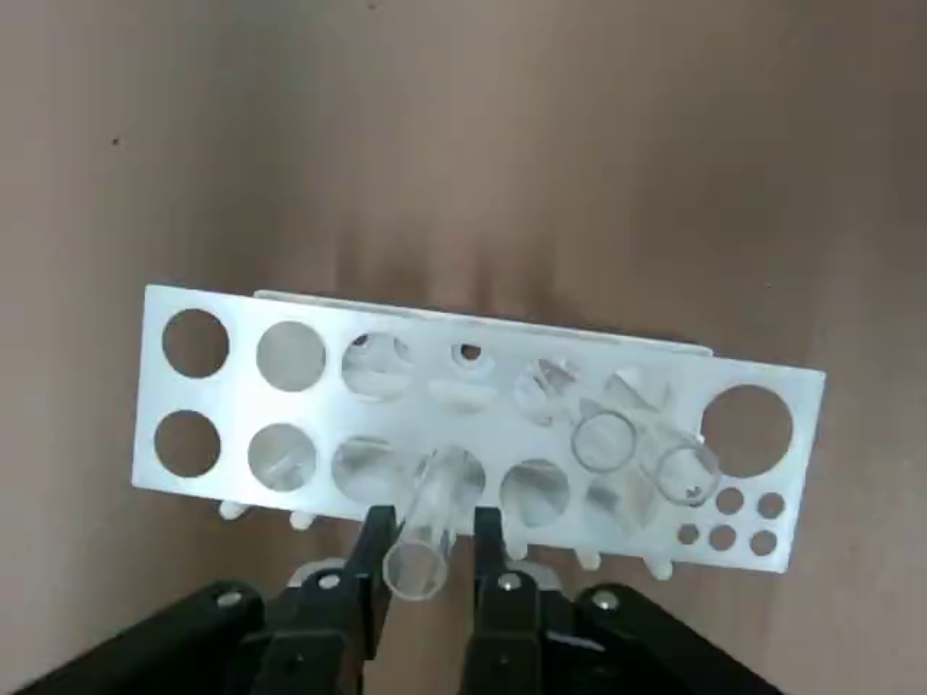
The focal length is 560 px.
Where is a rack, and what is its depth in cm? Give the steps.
Location: (190, 398)
Edge pixels: (139, 389), (804, 477)
Size in pixels = sqrt((804 - 139)**2 + (477 - 389)**2) = 671 px
Actual size ~ 22.0 cm
Distance = focal length * actual size / size in pixels = 560 * 22.0 / 671 = 18.4 cm
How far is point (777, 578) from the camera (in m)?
0.284
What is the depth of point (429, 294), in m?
0.274
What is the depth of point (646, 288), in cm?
27.1
